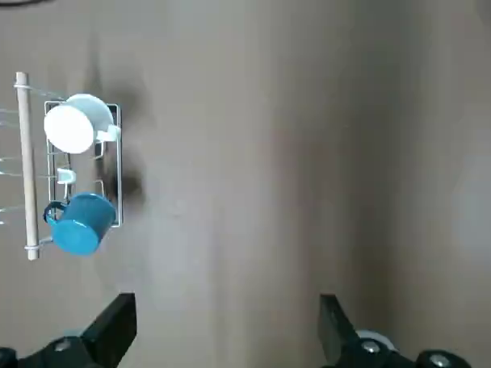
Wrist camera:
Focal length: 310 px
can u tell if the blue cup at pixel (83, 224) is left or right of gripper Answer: left
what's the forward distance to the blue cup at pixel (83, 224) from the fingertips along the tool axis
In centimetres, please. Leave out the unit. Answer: 28.1
